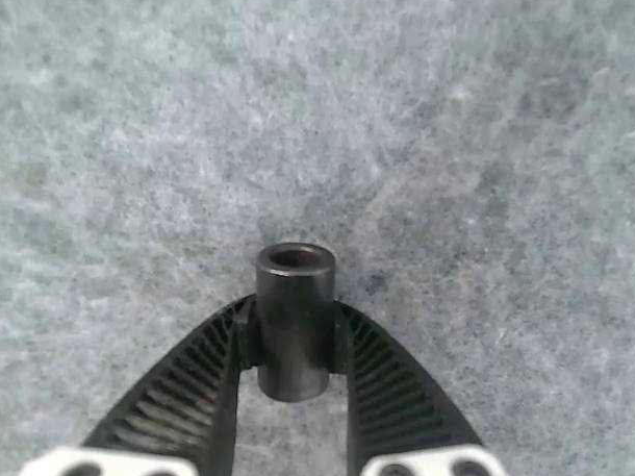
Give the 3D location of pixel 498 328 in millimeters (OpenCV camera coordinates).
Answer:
(49, 25, 127)

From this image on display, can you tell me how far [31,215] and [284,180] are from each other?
0.061 meters

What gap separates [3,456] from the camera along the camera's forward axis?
0.410 feet

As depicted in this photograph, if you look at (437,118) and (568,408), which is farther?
(568,408)

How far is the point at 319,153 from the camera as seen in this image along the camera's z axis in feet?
0.375

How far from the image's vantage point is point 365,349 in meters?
0.104

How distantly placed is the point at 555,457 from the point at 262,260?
0.352 feet

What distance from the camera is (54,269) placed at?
0.381 feet

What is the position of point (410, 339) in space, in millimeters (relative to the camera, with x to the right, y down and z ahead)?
(25, 27, 126)

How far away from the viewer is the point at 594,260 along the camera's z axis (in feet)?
0.408

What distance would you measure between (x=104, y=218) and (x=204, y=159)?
0.092 feet

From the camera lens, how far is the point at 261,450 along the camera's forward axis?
12.9 cm

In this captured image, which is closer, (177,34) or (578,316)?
(177,34)

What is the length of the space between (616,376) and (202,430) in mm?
118

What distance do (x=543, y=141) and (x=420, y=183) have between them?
0.107ft

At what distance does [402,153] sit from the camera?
115 millimetres

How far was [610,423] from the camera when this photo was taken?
0.137m

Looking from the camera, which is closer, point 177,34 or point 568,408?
point 177,34

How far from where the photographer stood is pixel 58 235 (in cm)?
11.5

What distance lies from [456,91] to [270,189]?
51 millimetres

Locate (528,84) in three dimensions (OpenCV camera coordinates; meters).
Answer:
(0.051, -0.037, 0.113)
